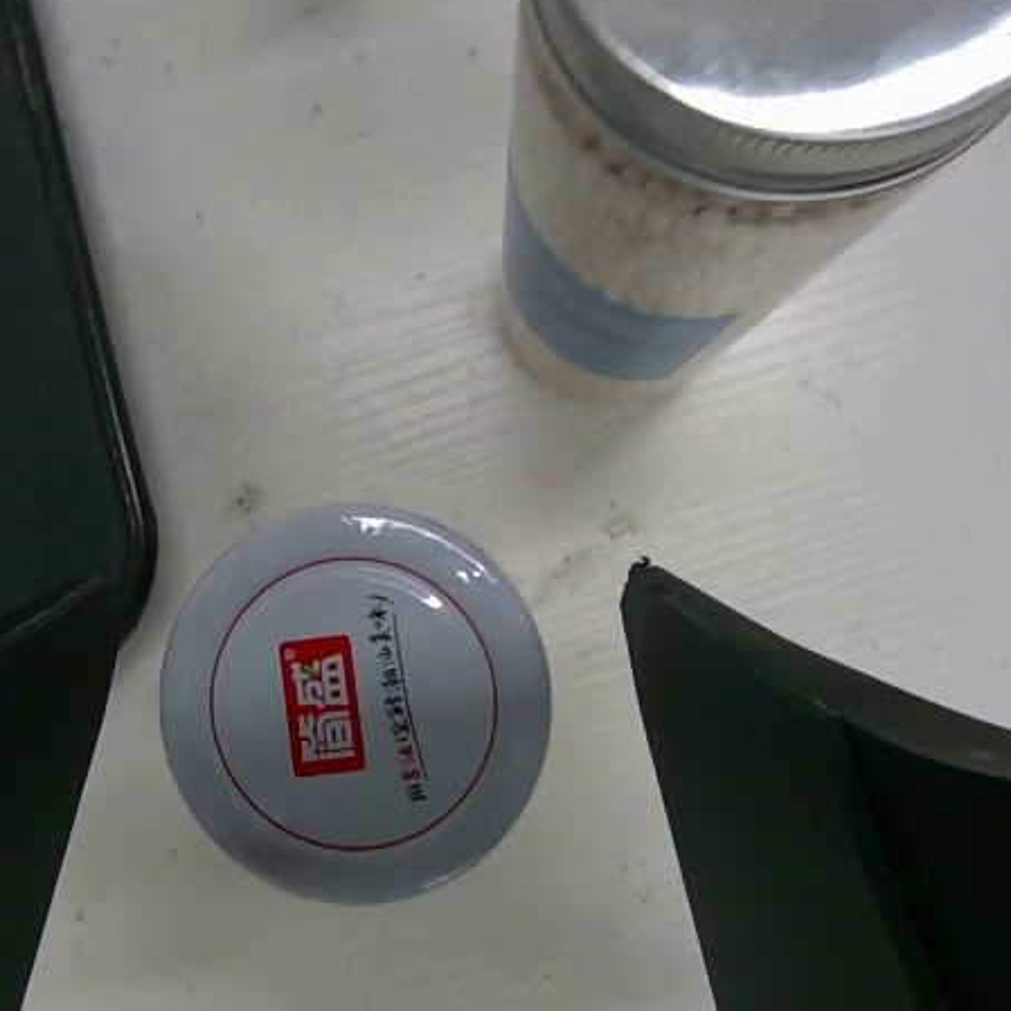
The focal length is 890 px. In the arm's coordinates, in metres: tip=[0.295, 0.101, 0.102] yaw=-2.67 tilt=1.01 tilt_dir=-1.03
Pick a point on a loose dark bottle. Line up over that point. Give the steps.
Loose dark bottle: pixel (359, 703)
Where the gripper would land: (368, 593)
Error right in the image ~ 0.002 m
Error up in the image ~ -0.016 m
Image right, in the arm's axes = (cos(yaw), sin(yaw)) = (cos(-2.67), sin(-2.67)) = (-0.891, -0.454)
Image up, in the arm's axes = (-sin(yaw), cos(yaw)) = (0.454, -0.891)
Move = error right * image right + error up * image up = 0.002 * (-0.891, -0.454) + (-0.016) * (0.454, -0.891) = (-0.009, 0.013) m
Target = tip + move = (0.295, 0.101) + (-0.009, 0.013) = (0.286, 0.114) m
Distance to move = sqrt((-0.009)**2 + 0.013**2) = 0.016 m
Lined up before moving (within 0.02 m)? 0.016 < 0.02, so yes
